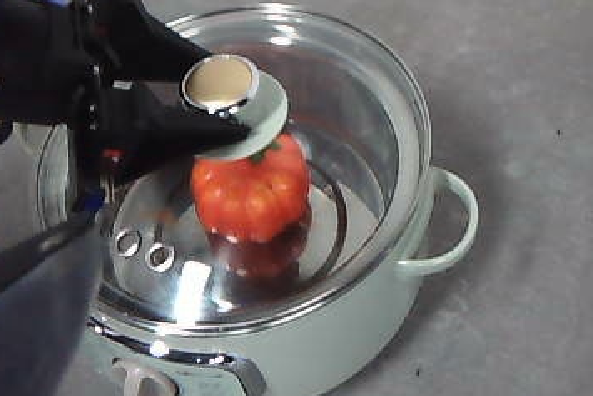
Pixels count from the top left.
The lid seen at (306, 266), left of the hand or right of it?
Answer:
left
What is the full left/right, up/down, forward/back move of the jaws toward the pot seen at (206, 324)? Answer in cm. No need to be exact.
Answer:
8 centimeters left, 18 centimeters down, 20 centimeters forward
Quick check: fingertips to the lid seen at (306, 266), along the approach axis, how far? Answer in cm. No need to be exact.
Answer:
34 centimeters
